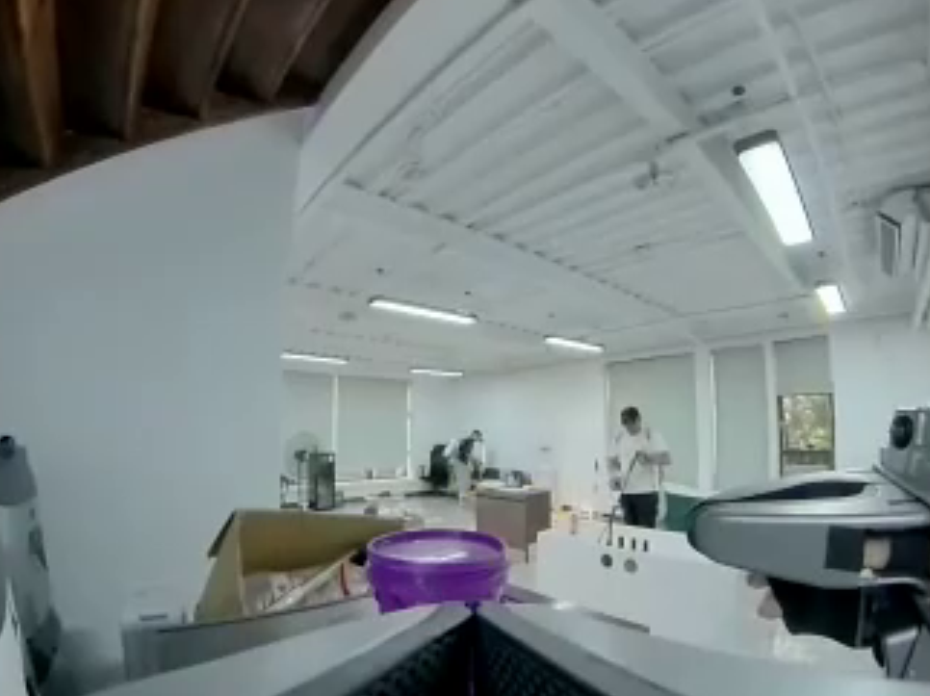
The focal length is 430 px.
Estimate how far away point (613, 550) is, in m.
3.090
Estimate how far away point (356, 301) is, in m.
4.461
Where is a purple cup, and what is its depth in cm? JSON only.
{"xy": [440, 570], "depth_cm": 43.0}
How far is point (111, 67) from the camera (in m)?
0.845
